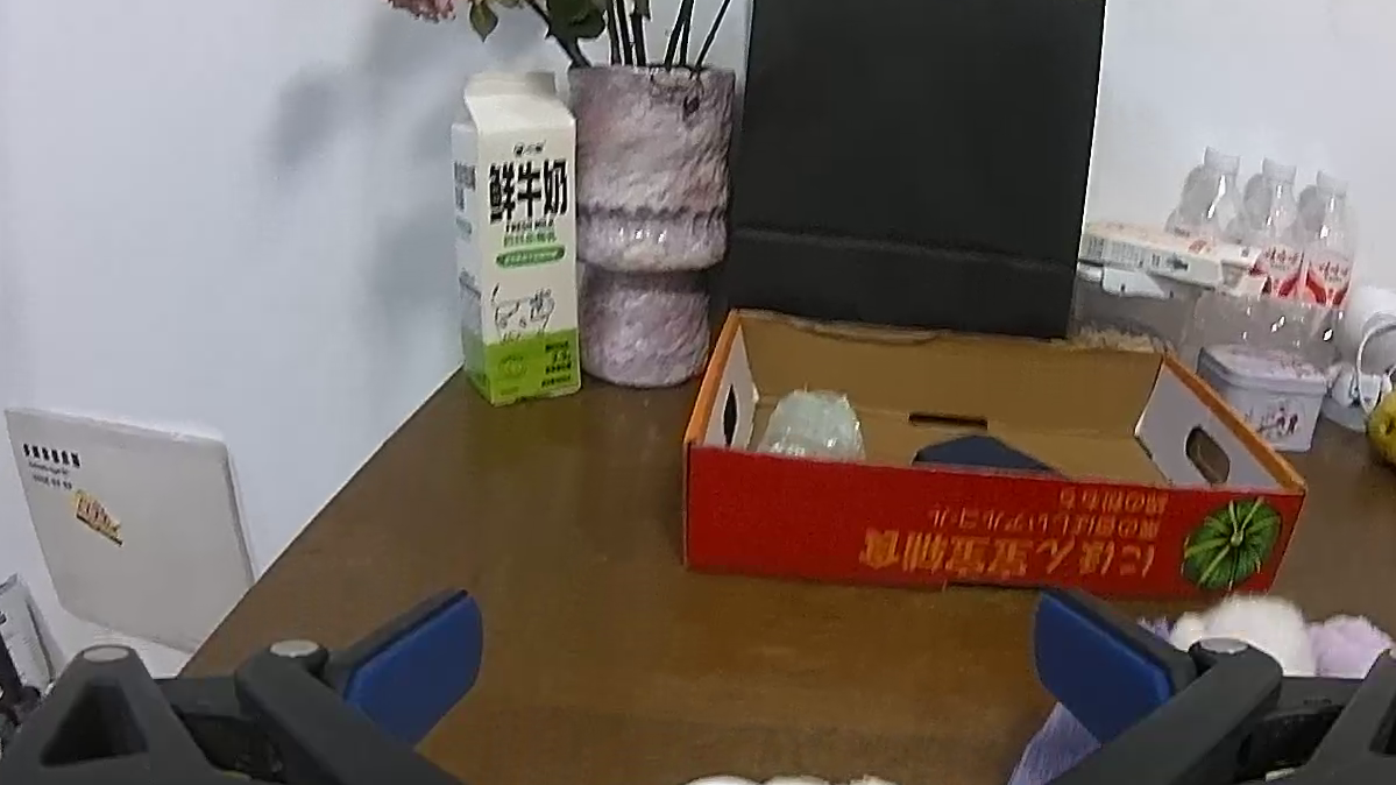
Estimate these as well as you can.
If air were blown at the black paper bag at (915,133) from the photo's middle outward, which way would the black paper bag at (915,133) be pushed, left or right?
(a) left
(b) right
(b)
With pixel columns counted from the left edge, is the centre column minus the red cardboard box at (1174,501)'s column negative or positive?
(a) positive
(b) negative
(b)
